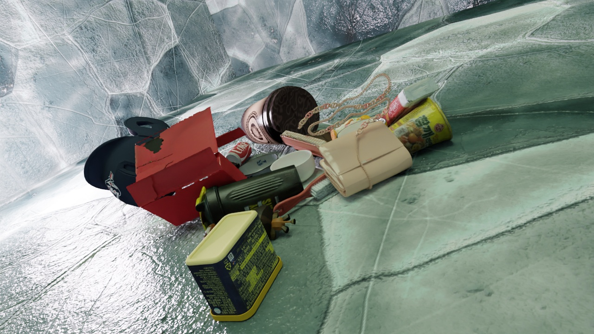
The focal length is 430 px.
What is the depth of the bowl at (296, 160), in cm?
99.0
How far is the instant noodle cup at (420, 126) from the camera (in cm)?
89.0
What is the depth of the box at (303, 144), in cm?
102.9
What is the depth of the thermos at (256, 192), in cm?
88.7
